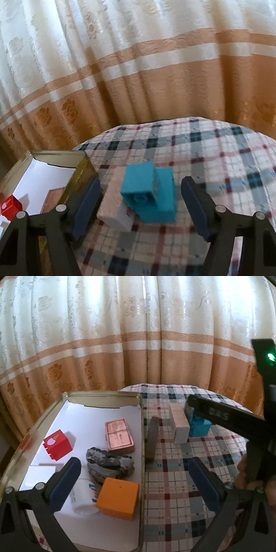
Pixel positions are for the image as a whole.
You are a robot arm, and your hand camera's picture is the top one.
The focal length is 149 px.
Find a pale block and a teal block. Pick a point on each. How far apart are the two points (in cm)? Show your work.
Pale block: pixel (114, 202), depth ~ 15.1 cm
Teal block: pixel (150, 195), depth ~ 13.7 cm
Offset in the image plane ~ 4.1 cm
Depth offset = 15.1 - 13.7 = 1.4 cm
Total distance = sqrt(offset in the image plane**2 + depth offset**2) = sqrt(4.1**2 + 1.4**2) = 4.3 cm
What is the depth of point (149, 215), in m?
0.15
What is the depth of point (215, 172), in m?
0.18
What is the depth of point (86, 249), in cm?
14.2
